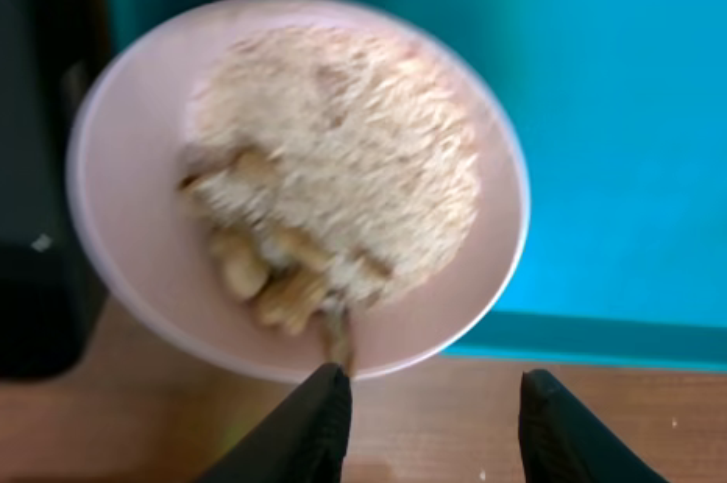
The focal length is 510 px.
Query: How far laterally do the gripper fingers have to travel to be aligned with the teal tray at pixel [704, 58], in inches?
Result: Right by 4 in.
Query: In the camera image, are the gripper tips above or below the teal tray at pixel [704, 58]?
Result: Below.
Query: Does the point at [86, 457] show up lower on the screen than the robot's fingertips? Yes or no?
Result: Yes.
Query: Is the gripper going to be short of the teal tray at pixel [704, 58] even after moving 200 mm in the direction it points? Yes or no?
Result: No.
